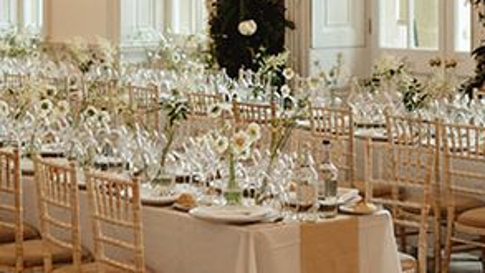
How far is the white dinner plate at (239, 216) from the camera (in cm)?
600.0
